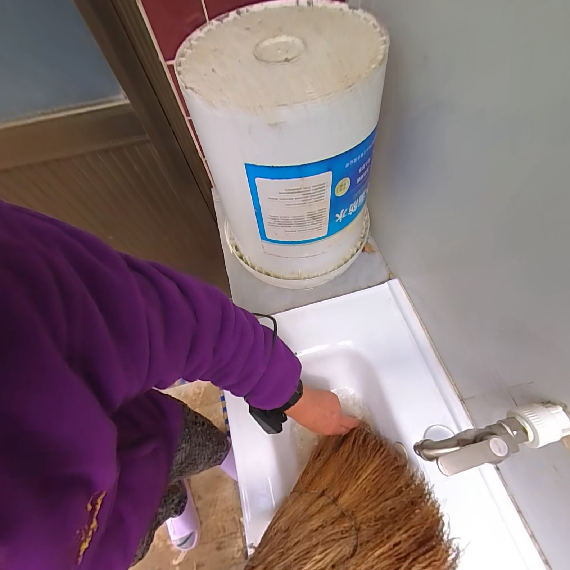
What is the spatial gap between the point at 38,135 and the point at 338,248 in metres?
0.700

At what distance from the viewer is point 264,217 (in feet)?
1.444

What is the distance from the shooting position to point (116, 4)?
1.539 ft

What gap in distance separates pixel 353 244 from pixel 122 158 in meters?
0.598

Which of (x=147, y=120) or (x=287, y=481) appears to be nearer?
(x=287, y=481)

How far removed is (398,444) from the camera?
467 millimetres

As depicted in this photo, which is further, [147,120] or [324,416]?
[147,120]

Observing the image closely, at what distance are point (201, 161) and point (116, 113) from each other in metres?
0.191

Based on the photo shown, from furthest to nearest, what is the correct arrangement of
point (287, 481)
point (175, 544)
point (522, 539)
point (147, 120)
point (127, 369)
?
point (175, 544), point (147, 120), point (287, 481), point (522, 539), point (127, 369)

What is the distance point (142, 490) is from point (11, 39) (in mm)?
756

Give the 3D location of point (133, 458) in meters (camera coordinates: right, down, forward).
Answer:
(-0.183, 0.211, 0.334)

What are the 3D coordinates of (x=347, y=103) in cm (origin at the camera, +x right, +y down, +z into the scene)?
(7.0, -20.0, 31.6)

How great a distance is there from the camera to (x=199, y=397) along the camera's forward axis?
1.266 metres

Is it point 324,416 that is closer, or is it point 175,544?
point 324,416

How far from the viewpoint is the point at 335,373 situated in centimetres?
55.9

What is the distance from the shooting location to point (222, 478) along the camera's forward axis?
43.51 inches

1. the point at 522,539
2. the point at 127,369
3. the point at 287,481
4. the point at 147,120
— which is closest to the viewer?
the point at 127,369

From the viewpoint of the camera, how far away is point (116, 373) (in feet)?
0.628

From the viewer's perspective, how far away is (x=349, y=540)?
12.61 inches

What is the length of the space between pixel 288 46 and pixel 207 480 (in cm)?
136.6

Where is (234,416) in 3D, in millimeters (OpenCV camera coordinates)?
(-98, 259, 537)

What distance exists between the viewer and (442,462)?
22.7 cm

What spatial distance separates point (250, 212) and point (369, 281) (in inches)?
11.43
